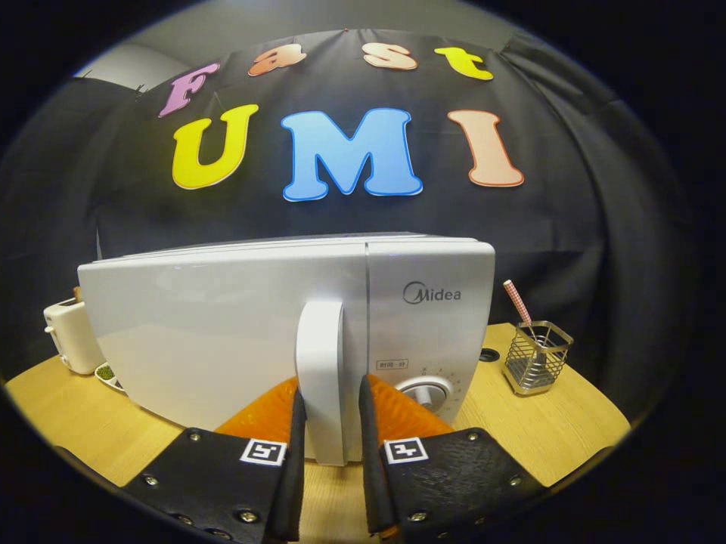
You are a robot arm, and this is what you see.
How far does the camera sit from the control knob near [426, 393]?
About 12.8 centimetres.
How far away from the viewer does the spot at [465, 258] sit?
About 12.1 centimetres.
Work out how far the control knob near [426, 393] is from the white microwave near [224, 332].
I get 12.7 centimetres.
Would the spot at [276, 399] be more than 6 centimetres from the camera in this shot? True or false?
true
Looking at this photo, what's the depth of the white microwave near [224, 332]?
Roughly 12.4 centimetres.
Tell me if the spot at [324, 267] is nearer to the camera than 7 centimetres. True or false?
false
